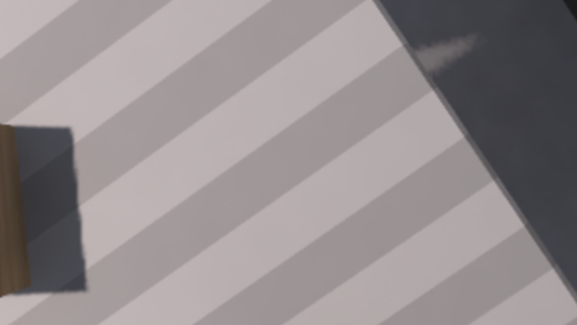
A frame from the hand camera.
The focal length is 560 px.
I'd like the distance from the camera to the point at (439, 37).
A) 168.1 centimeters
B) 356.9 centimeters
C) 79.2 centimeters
C) 79.2 centimeters
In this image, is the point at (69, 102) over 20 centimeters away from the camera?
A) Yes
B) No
B) No
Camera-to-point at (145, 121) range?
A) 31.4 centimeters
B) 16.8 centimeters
B) 16.8 centimeters
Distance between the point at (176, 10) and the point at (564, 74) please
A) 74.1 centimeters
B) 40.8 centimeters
A) 74.1 centimeters
